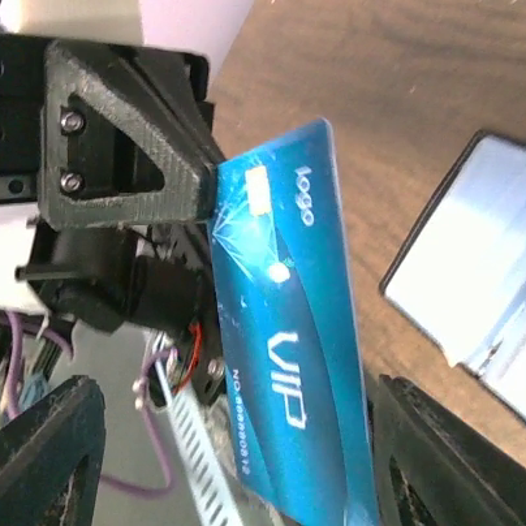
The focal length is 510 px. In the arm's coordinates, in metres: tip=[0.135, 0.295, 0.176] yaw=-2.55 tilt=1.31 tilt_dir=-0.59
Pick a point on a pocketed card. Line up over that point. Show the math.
Pocketed card: at (277, 237)
Going straight down, the gripper lands at: (338, 430)
Offset right in the image: about 0.007 m, after correcting for the viewing angle (in raw pixels, the point is left of the landing spot)
Offset up in the image: about 0.037 m
Image right, in the arm's axes = (cos(yaw), sin(yaw)) = (cos(-2.55), sin(-2.55)) = (-0.830, -0.558)
Image up, in the arm's axes = (-sin(yaw), cos(yaw)) = (0.558, -0.830)
Move = offset right * image right + offset up * image up = 0.007 * (-0.830, -0.558) + 0.037 * (0.558, -0.830) = (0.015, -0.035) m
Target = tip + move = (0.135, 0.295) + (0.015, -0.035) = (0.150, 0.260) m
Length of the move = sqrt(0.015^2 + (-0.035)^2) = 0.038 m
Lined up already (within 0.02 m)? 0.038 >= 0.02, so no
